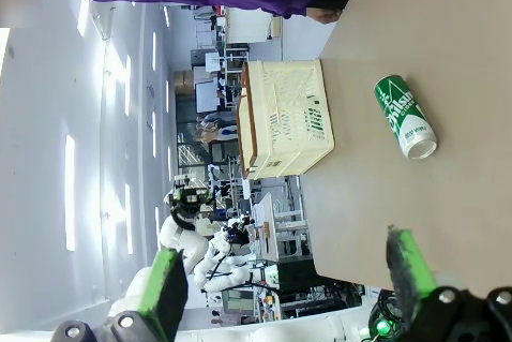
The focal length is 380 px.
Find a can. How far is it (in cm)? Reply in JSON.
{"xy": [405, 118], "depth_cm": 53.1}
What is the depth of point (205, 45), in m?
5.33
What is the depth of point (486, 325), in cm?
9.8
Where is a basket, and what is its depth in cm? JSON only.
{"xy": [286, 119], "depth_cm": 95.7}
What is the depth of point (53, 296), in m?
2.44
